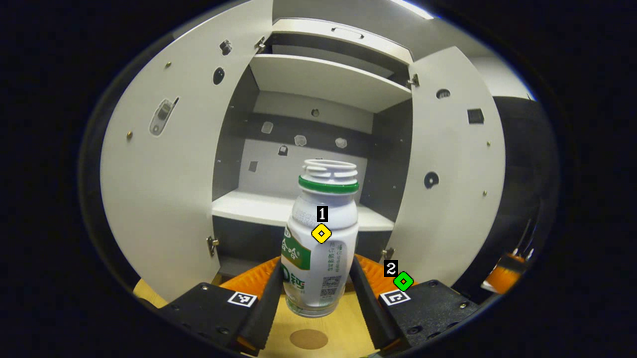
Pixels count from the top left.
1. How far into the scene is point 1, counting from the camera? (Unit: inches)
It's about 3.4 inches away.
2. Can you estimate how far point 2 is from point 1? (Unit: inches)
approx 2.9 inches
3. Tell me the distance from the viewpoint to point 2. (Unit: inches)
Close to 3.0 inches.
